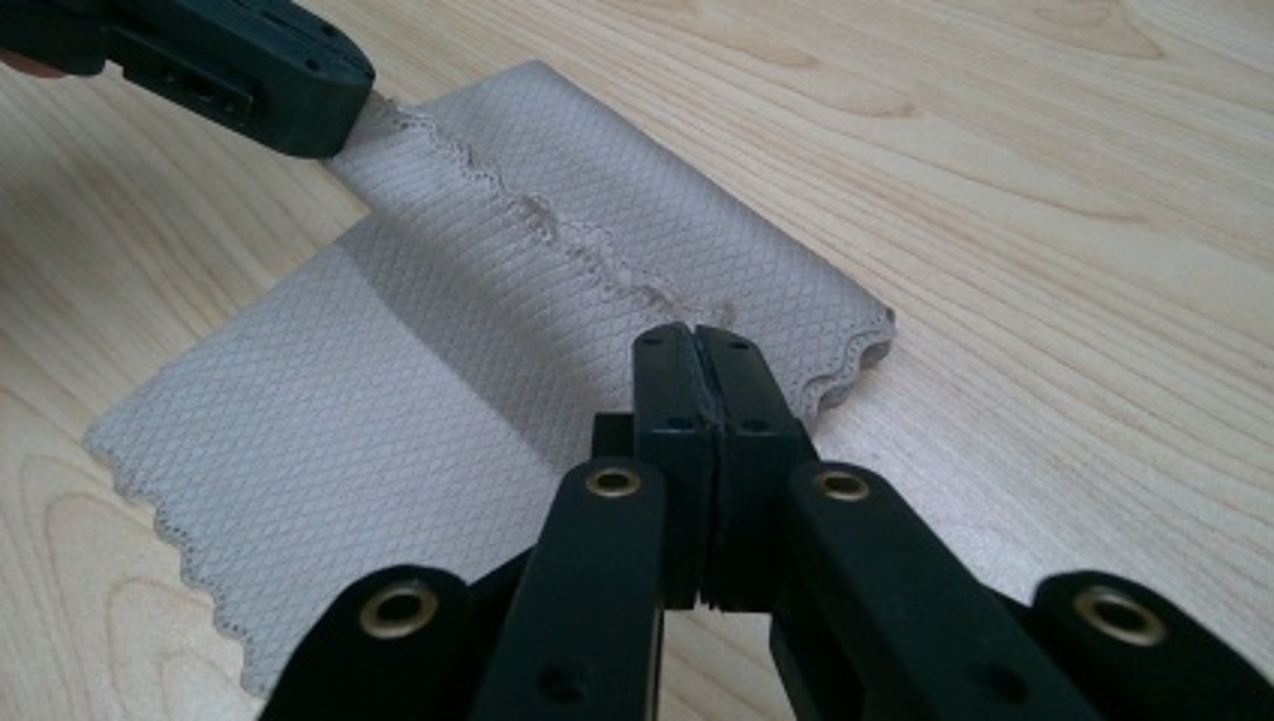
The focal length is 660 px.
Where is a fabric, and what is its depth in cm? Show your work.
Pixel: (356, 440)
Endpoints: (125, 493), (725, 194)
Apparent size = sqrt((725 - 125)**2 + (493 - 194)**2) = 670 px
Physical size ~ 15.7 cm
Depth = focal length * physical size / apparent size = 660 * 15.7 / 670 = 15.5 cm
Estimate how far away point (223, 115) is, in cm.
12.7
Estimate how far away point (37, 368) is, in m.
0.169
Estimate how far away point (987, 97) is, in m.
0.188
